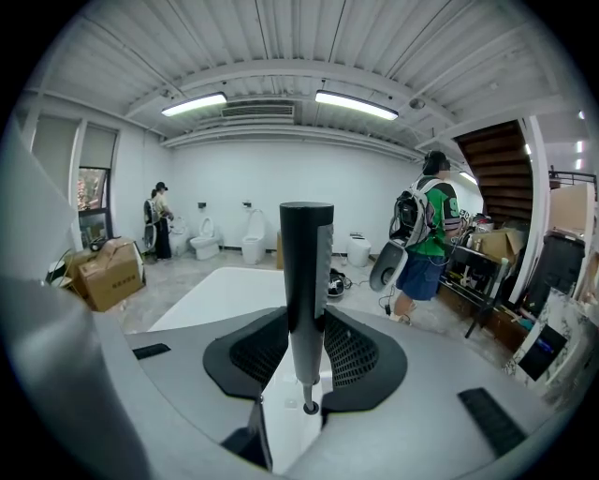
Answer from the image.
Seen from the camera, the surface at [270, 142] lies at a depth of 2.65 meters.
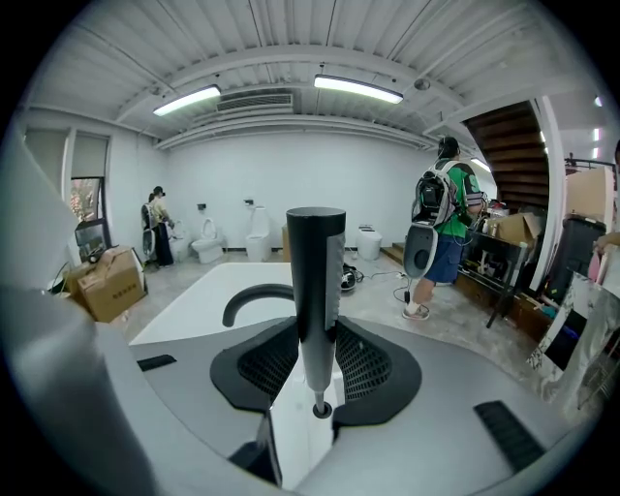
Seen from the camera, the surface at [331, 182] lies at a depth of 2.84 meters.
